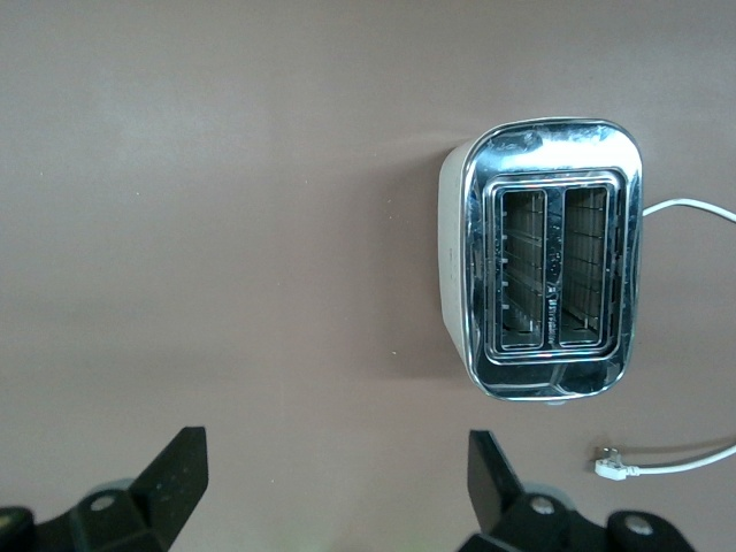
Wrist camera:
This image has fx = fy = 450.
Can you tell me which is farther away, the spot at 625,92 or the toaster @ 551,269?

spot at 625,92

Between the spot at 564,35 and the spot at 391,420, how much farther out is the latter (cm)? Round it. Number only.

9

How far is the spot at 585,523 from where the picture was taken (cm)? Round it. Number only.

10

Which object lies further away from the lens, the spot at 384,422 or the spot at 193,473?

spot at 384,422

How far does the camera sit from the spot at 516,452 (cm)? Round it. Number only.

61

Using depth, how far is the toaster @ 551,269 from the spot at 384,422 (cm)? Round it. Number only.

33

